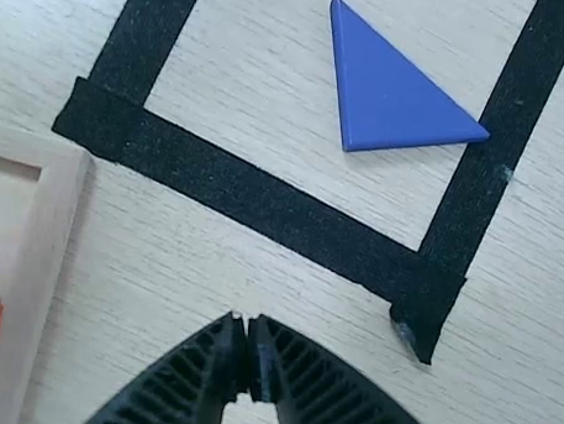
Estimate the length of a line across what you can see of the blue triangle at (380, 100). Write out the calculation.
Physical span ~ 3.3 cm
Endpoints: (342, 144), (413, 64)
Apparent span = sqrt((413 - 342)**2 + (144 - 64)**2) = 107 px
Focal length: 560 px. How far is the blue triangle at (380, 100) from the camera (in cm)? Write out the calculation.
Distance from the camera = focal length * physical span / apparent span = 560 * 3.3 / 107 = 17.3 cm
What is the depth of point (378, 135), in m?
0.177
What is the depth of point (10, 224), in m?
0.172
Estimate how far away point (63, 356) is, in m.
0.174
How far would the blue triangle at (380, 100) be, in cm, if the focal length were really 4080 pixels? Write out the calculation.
Distance from the camera = focal length * physical span / apparent span = 4080 * 3.3 / 107 = 125.8 cm
